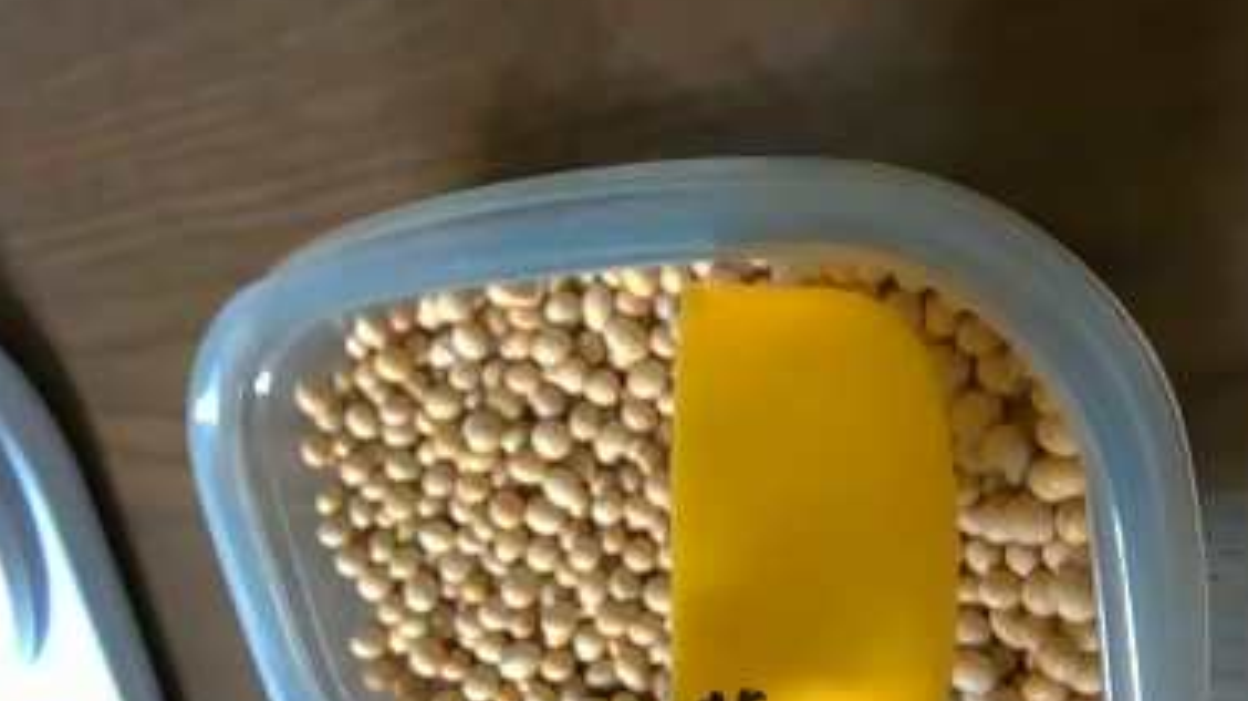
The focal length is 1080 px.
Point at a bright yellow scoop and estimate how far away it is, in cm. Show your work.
Location: (811, 423)
Edge pixels: (672, 544), (947, 544)
Apparent size = 947 - 672 = 275 px
Physical size ≈ 3.1 cm
Depth = focal length × physical size / apparent size = 1080 × 3.1 / 275 = 12.2 cm
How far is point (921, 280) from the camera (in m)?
0.13
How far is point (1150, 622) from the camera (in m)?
0.13
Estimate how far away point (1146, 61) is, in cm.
16.8
